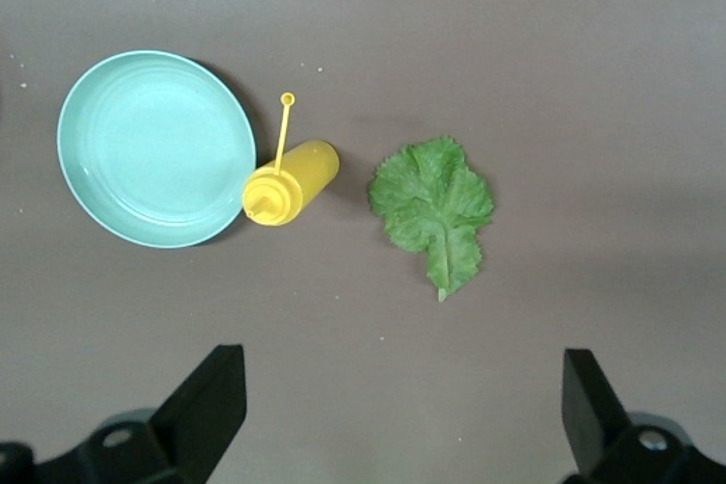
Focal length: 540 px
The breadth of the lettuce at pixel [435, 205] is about 11.1 cm.
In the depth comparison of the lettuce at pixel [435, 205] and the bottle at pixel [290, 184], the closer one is the bottle.
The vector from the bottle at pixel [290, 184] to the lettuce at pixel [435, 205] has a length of 17.8 cm.
